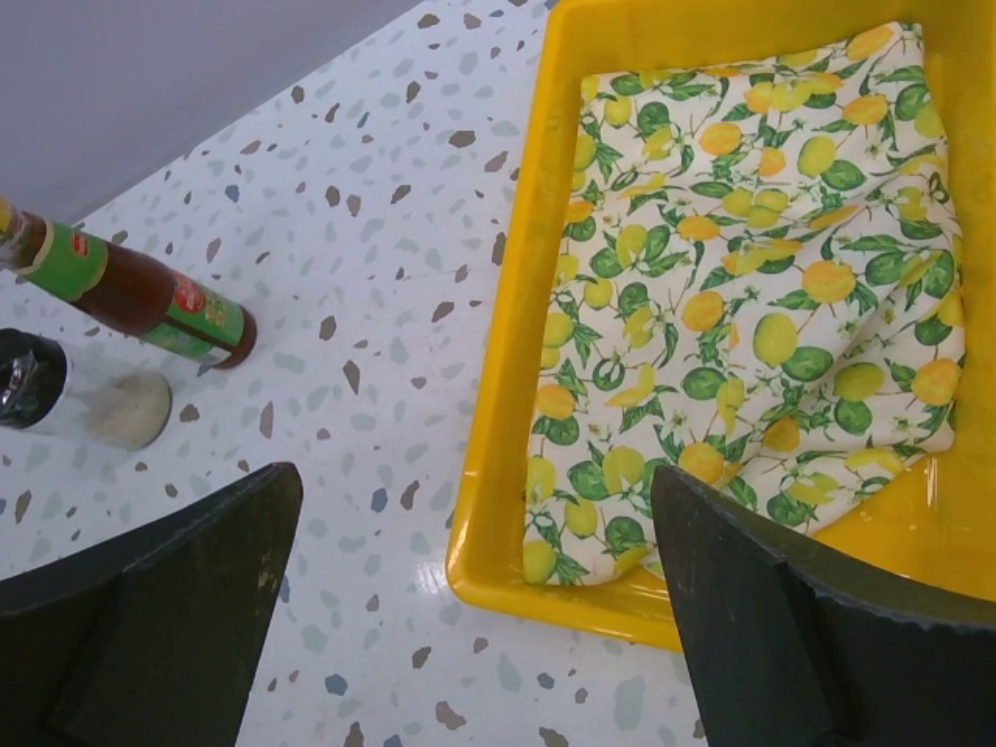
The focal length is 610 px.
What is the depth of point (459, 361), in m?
0.406
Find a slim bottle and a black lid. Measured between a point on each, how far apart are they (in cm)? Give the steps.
Slim bottle: at (126, 288), depth: about 36.2 cm
Black lid: at (33, 361), depth: about 37.5 cm
Difference in the image plane: about 8.0 cm
Depth difference = 37.5 - 36.2 = 1.3 cm
Distance = sqrt(difference in the image plane^2 + depth difference^2) = sqrt(8.0^2 + 1.3^2) = 8.1 cm
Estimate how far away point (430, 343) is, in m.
0.416
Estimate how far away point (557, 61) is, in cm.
37.4
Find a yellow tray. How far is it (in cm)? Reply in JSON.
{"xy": [928, 528], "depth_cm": 29.8}
